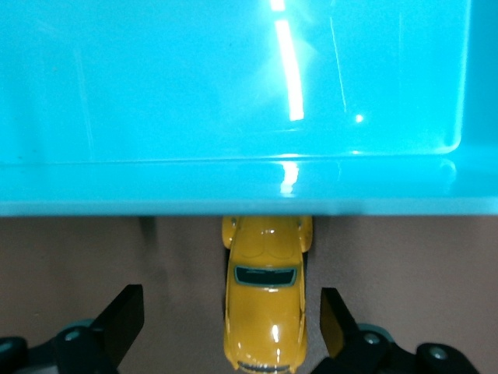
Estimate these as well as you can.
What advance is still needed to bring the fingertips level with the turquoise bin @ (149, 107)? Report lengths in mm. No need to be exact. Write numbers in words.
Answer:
fifteen millimetres
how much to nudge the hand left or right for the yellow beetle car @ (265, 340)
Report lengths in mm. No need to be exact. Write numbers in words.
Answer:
right: seventeen millimetres
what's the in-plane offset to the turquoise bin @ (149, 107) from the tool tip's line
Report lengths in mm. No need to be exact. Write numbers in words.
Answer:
left: forty-seven millimetres; up: one hundred eight millimetres
